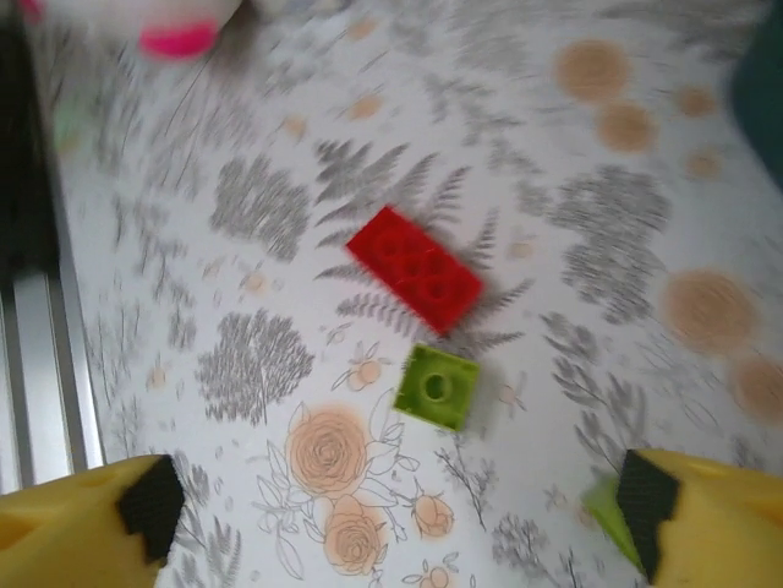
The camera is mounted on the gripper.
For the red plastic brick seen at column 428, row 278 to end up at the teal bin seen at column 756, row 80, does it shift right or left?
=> right
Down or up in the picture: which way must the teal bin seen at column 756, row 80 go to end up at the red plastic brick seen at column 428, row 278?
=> down
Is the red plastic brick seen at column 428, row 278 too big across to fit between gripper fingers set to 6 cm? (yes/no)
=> No.
